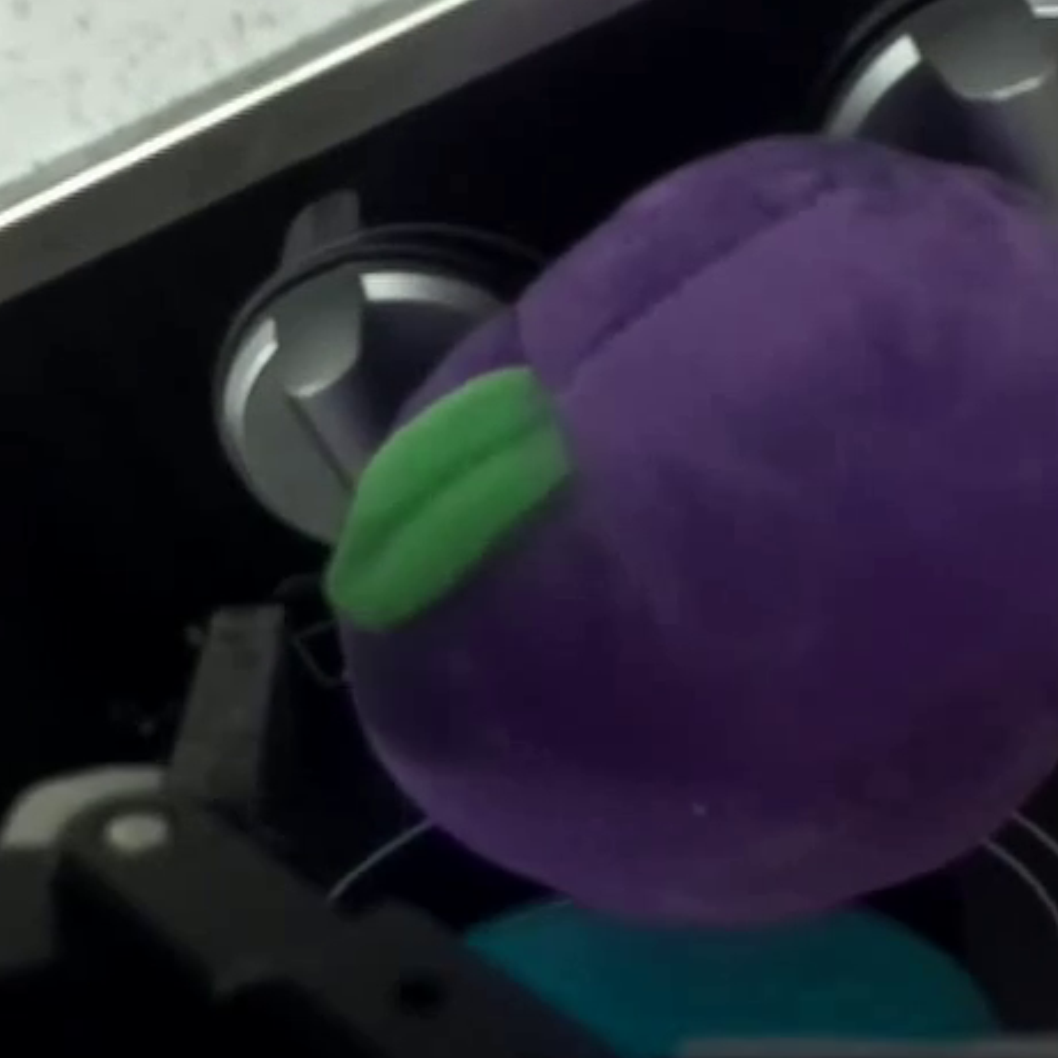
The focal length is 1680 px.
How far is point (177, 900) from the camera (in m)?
0.108
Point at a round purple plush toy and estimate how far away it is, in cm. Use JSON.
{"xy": [756, 515], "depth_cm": 14.0}
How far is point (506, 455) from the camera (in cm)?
14.2
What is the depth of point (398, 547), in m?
0.145
